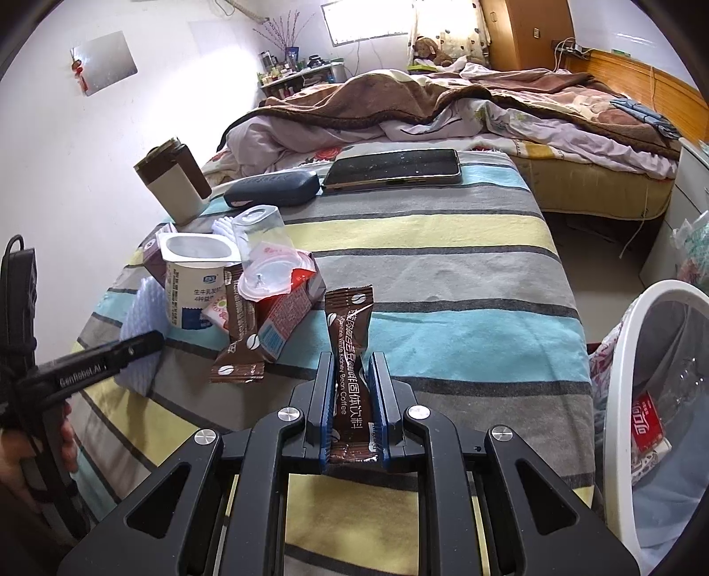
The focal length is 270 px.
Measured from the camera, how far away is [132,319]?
180mm

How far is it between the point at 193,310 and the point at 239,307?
1.94 inches

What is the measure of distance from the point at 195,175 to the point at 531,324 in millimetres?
412

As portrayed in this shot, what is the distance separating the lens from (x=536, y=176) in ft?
1.718

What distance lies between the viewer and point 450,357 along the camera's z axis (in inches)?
5.32

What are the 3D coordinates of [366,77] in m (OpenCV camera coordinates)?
(0.062, -0.695, 0.670)

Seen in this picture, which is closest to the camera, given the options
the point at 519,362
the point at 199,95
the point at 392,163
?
the point at 519,362

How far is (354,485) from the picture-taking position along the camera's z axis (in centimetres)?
10.7

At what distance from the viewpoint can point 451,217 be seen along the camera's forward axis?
0.211 meters

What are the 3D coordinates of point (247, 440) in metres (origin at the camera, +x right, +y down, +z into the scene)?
(-0.030, 0.043, 0.069)

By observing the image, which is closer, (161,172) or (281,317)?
(281,317)

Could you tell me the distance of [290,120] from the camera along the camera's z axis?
0.657 metres

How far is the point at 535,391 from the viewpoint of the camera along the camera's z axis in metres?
0.107

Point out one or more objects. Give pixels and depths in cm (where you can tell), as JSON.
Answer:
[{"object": "white bin", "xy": [621, 399]}, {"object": "brown coffee sachet", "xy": [350, 355], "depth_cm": 11.5}]

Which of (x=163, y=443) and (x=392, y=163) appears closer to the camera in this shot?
(x=163, y=443)

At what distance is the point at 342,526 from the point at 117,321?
33.9 centimetres

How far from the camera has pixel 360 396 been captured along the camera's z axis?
0.334 feet

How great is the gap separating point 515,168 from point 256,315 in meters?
0.310
